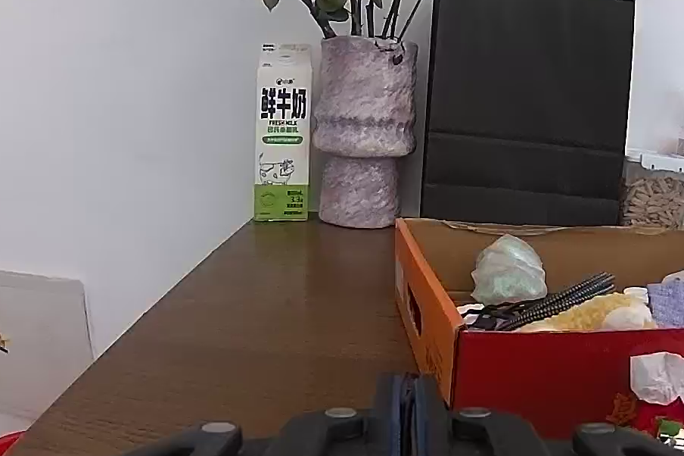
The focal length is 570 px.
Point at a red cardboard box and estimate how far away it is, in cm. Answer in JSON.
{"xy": [561, 381], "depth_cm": 26.7}
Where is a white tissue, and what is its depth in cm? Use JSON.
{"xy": [662, 377], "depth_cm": 26.1}
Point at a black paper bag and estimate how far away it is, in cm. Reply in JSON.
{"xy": [527, 97], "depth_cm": 67.6}
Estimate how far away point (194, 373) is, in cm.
33.9
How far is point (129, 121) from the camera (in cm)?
80.0
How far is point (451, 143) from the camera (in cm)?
69.0
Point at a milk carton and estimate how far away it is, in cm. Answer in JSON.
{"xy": [284, 73], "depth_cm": 68.9}
